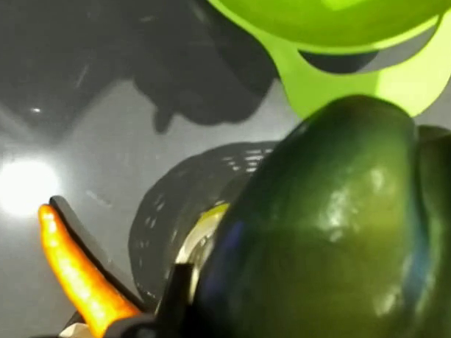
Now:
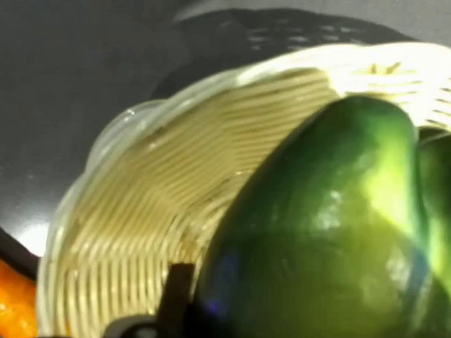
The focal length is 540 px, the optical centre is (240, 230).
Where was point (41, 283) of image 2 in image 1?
hidden
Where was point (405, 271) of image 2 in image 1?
moved
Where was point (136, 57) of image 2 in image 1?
[226, 158]
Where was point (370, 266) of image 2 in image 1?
moved
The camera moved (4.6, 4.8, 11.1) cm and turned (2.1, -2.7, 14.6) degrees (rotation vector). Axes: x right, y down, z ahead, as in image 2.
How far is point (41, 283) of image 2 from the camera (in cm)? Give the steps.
In image 1: hidden, so can't triangulate
Depth ≈ 16.5 cm
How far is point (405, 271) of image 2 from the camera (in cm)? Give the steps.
In image 1: it moved, so can't triangulate
Depth ≈ 11.5 cm
